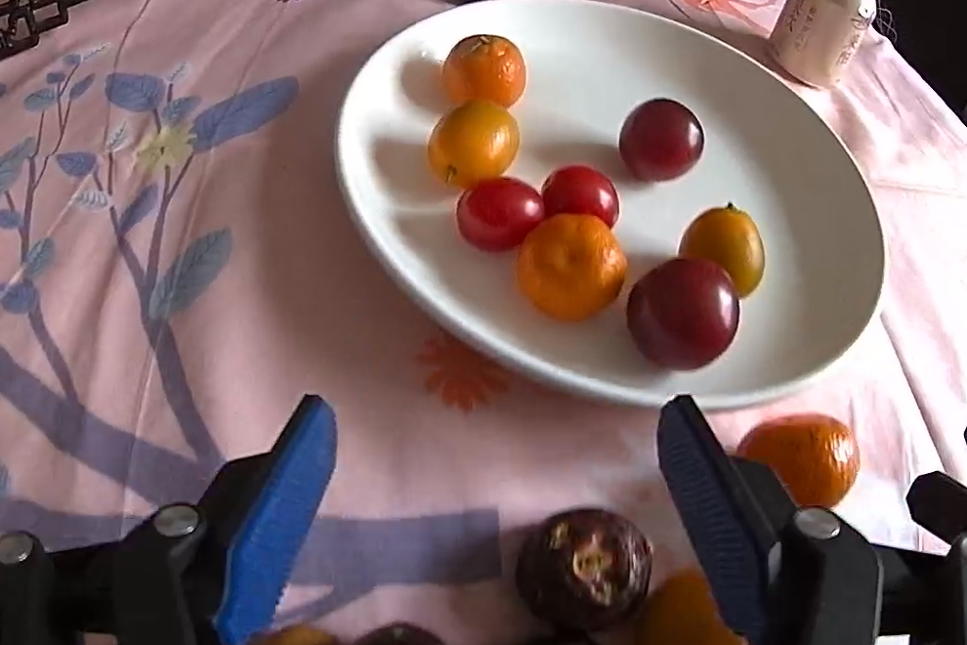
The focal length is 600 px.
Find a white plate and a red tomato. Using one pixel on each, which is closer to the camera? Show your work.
White plate: pixel (594, 58), depth ≈ 32.9 cm
Red tomato: pixel (496, 212), depth ≈ 21.8 cm
Comparison: 21.8 < 32.9
Closer: red tomato
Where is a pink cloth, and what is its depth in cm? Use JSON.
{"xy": [41, 335], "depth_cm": 18.6}
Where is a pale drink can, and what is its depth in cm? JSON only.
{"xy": [833, 4], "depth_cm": 34.0}
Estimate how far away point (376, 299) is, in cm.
21.6
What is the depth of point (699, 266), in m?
0.194
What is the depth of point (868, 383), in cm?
22.5
